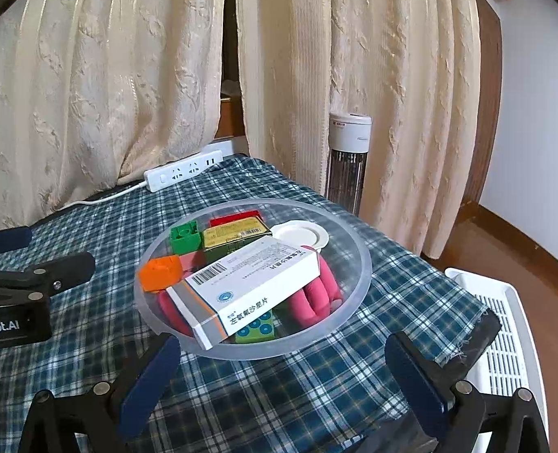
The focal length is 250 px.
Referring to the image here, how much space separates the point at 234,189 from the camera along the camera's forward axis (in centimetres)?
44.9

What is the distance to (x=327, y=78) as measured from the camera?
1.628 ft

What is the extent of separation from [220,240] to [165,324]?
0.094 meters

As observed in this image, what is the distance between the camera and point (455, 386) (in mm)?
54

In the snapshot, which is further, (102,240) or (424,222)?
(424,222)

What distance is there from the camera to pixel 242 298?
0.482 feet

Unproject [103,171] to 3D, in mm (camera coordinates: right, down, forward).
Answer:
(-391, -138, 457)

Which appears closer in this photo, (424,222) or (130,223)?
(130,223)

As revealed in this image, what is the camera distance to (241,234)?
9.15 inches

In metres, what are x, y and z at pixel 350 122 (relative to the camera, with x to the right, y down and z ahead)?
(0.179, -0.270, 0.587)

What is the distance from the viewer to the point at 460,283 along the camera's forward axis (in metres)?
0.401

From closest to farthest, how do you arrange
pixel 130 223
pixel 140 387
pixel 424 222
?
pixel 140 387 < pixel 130 223 < pixel 424 222

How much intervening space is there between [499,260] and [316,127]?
1885 millimetres

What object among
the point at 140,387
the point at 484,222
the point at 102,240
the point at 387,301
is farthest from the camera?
the point at 484,222

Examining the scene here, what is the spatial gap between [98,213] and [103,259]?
205 millimetres

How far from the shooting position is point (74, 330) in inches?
7.16

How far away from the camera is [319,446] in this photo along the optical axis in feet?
0.353

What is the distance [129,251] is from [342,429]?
0.318m

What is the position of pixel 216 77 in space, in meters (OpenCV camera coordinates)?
(-0.134, -0.327, 0.463)

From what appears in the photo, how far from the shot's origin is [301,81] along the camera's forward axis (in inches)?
20.34

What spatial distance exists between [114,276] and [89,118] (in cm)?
35.6

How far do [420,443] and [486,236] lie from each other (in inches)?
92.66

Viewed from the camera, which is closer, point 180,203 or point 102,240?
point 102,240
